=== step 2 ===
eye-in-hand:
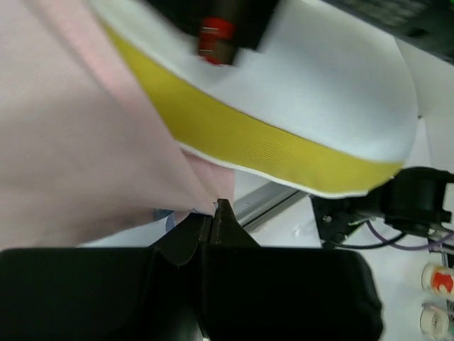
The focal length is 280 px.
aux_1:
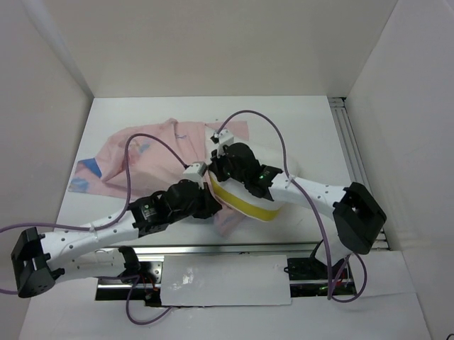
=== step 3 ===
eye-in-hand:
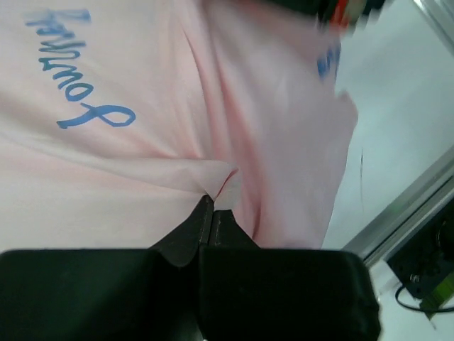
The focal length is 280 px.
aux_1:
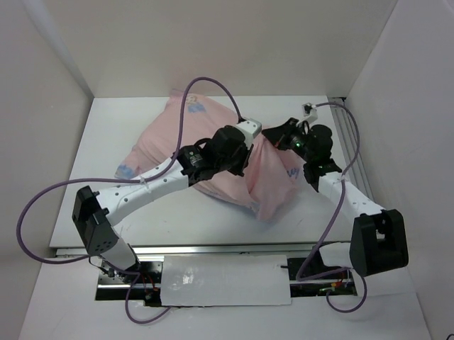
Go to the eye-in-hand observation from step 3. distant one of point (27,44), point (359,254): point (359,254)
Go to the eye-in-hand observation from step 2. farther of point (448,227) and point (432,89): point (432,89)
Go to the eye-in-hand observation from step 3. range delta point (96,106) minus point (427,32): -18cm
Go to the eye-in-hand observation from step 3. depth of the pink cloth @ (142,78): 25cm
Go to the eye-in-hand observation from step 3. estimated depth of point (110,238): 24cm
